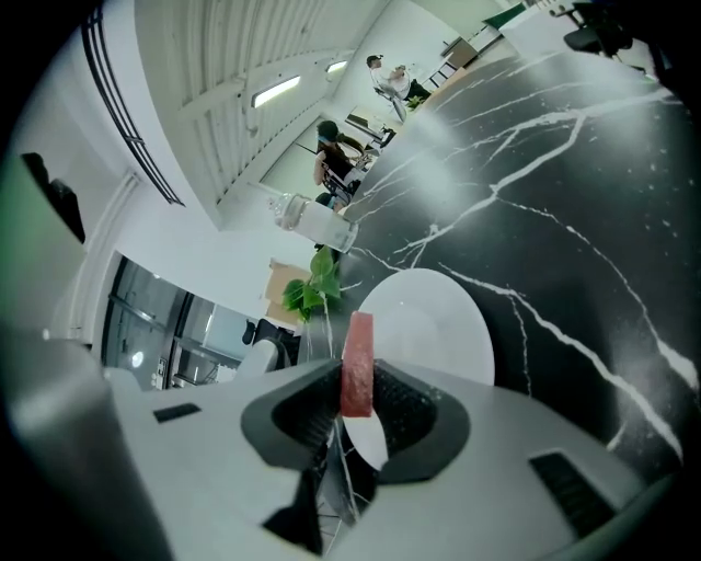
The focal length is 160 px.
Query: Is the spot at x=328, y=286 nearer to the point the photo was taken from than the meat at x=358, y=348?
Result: no
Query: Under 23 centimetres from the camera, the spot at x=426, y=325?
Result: yes
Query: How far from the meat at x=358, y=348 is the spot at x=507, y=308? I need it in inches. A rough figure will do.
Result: About 3 inches.
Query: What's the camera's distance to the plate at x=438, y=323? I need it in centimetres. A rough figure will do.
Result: That's 10 centimetres.
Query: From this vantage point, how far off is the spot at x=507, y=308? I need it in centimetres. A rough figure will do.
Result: Roughly 6 centimetres from the viewpoint.
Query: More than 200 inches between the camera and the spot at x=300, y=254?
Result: no
